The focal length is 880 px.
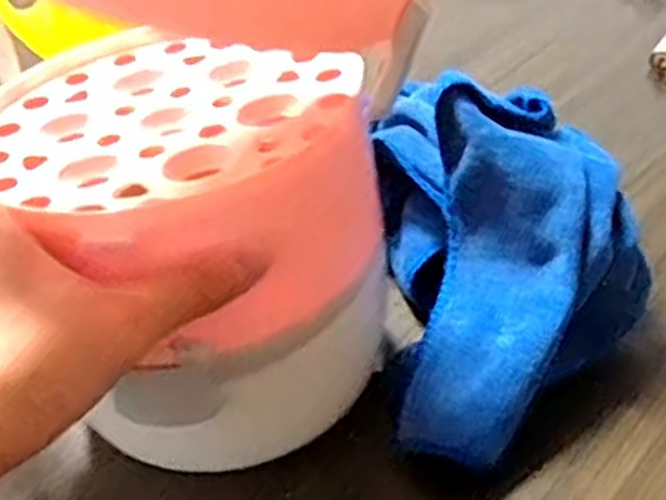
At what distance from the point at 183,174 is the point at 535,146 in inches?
6.85

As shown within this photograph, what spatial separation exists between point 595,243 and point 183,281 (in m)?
0.20

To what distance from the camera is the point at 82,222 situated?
0.31m

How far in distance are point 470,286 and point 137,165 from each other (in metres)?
0.17

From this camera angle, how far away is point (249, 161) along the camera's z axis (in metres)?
0.34

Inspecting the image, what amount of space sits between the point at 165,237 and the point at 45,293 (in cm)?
4.4

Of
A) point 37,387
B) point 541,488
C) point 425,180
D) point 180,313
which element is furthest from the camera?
point 425,180

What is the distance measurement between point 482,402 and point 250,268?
0.13 m

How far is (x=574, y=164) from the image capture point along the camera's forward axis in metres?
0.42

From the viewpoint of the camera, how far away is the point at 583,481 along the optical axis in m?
0.38

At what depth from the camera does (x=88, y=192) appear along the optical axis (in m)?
0.34

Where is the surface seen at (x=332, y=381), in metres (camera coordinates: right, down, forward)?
(0.000, 0.062, 0.412)

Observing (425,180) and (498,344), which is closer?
(498,344)

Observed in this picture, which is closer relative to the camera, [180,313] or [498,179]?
[180,313]

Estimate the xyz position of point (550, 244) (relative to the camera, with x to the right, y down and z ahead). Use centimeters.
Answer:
(10.1, -0.2, 40.6)

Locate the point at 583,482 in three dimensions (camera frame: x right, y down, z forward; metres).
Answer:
(0.109, 0.102, 0.383)

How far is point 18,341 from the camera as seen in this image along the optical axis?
0.26m

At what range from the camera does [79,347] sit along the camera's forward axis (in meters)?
0.27

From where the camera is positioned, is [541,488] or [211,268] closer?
[211,268]

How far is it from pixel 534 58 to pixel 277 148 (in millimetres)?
438

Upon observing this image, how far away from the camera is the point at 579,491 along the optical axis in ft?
1.25

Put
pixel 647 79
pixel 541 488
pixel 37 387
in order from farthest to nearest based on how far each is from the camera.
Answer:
pixel 647 79 > pixel 541 488 > pixel 37 387

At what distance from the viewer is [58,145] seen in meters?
0.37
